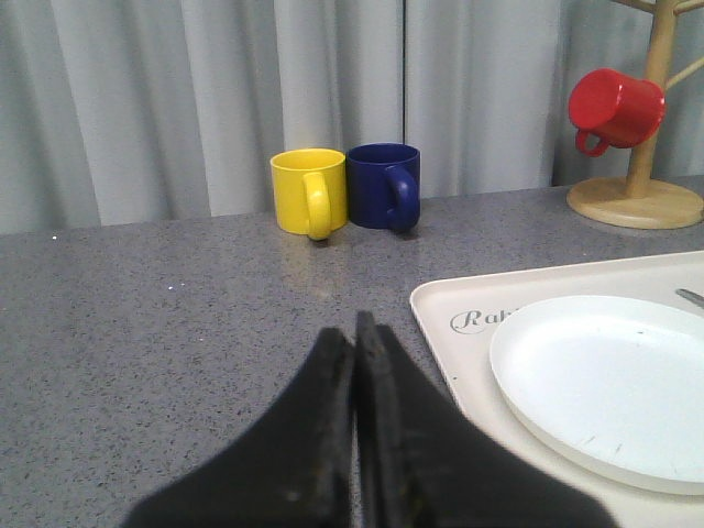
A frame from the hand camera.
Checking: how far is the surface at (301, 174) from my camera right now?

About 0.595 meters.

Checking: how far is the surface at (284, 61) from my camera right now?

About 0.633 meters.

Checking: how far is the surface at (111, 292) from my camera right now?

About 0.528 meters.

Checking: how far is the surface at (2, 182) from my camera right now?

About 0.656 meters.

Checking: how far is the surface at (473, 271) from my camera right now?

About 0.533 meters.

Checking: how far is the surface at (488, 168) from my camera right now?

About 0.722 meters.

